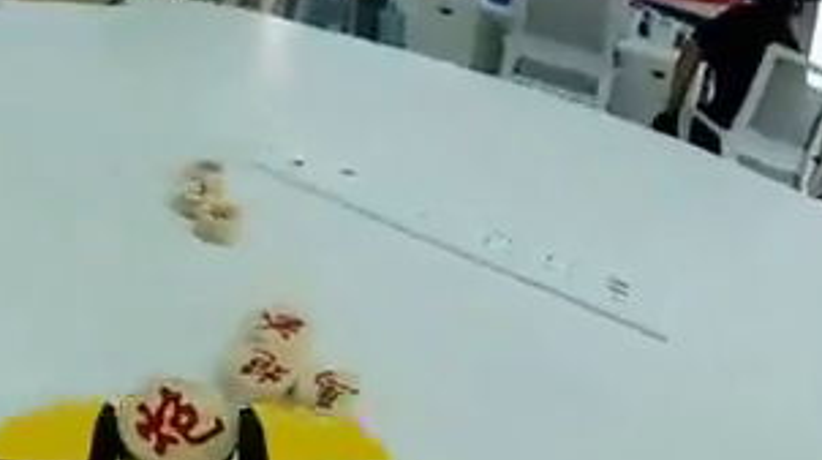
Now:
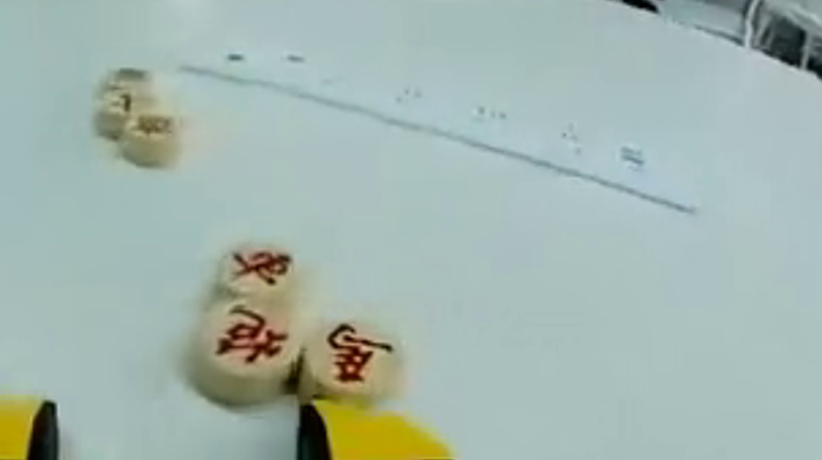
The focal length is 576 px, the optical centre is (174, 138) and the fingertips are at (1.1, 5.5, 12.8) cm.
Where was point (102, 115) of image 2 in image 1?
[179, 199]
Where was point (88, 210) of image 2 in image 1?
[161, 270]
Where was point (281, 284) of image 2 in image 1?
[293, 339]
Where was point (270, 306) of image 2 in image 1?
[281, 352]
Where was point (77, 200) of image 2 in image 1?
[153, 260]
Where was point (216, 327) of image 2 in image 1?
[241, 365]
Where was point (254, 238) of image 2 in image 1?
[283, 304]
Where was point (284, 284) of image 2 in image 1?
[294, 339]
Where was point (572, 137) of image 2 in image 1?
[565, 262]
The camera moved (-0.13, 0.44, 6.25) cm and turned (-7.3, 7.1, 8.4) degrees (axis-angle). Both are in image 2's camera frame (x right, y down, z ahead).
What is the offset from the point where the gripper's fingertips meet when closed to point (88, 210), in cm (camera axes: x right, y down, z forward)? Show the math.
Match in image 1: (161, 270)
Lens distortion: too large to triangulate
Depth by eye ≈ 20.0 cm
Right of the camera = (x − centre x) × depth / focal length = (88 − 174) × 20.0 / 576 = -3.0 cm
Down from the camera = (y − centre y) × depth / focal length = (210 − 138) × 20.0 / 576 = 2.5 cm
Offset = (right, down, depth) − fingertips = (-3.0, 2.5, 20.0) − (1.1, 5.5, 12.8) = (-4.1, -3.0, 7.2) cm
If I closed now, would that point be between the fingertips? no
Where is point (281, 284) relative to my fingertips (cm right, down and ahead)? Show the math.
Match in image 1: (293, 339)
Lens distortion: too large to triangulate
Depth by eye ≈ 15.1 cm
Right of the camera ≈ 2.9 cm
Down from the camera ≈ 4.0 cm
Offset = (right, down, depth) − fingertips = (2.9, 4.0, 15.1) − (1.1, 5.5, 12.8) = (1.8, -1.5, 2.3) cm
If I closed now, would that point be between the fingertips? no
